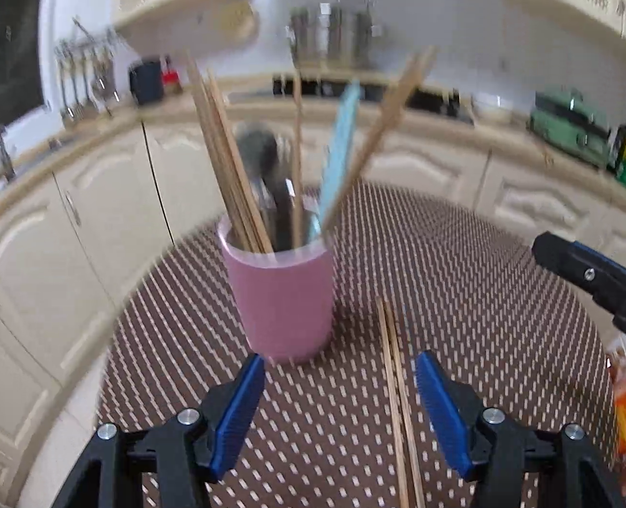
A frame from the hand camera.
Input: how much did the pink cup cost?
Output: can't tell from the photo
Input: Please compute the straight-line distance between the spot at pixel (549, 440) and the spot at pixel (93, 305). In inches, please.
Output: approximately 52.0 inches
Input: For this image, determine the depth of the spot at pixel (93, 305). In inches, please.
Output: approximately 37.2 inches
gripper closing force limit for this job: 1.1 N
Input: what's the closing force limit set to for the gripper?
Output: the gripper's closing force limit is set to 1.1 N.
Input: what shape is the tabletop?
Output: round
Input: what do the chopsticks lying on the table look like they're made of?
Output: wood or bamboo
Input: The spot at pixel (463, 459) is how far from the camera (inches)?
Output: approximately 2.1 inches
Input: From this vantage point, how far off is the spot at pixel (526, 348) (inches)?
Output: approximately 9.4 inches
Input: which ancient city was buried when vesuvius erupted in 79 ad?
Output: pompeii
